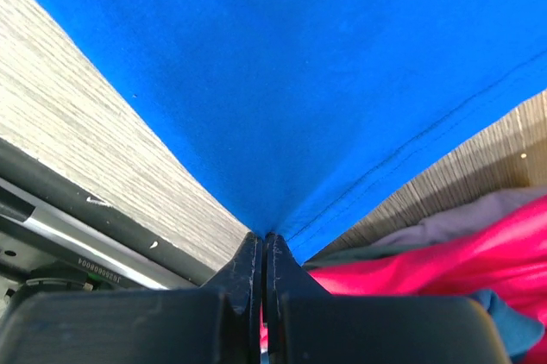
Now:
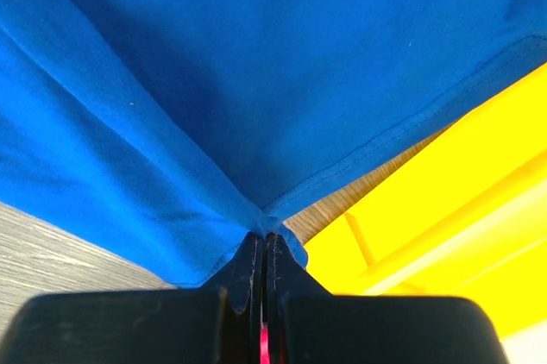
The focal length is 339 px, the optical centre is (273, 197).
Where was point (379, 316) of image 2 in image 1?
on the gripper
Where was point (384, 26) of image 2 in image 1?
out of view
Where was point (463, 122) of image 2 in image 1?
out of view
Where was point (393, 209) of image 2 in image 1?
out of view
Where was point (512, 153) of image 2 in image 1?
out of view
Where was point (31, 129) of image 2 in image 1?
out of view
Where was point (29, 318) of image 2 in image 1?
on the gripper
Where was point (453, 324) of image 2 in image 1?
on the gripper
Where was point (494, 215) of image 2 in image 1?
out of view
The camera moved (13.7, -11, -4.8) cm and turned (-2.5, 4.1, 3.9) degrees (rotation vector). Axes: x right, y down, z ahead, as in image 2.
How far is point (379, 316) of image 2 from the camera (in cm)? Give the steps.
In image 1: it moves with the camera, so can't triangulate
Depth ≈ 3.3 cm
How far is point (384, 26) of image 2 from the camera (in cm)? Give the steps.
In image 1: out of view, so can't triangulate
Depth ≈ 13.7 cm
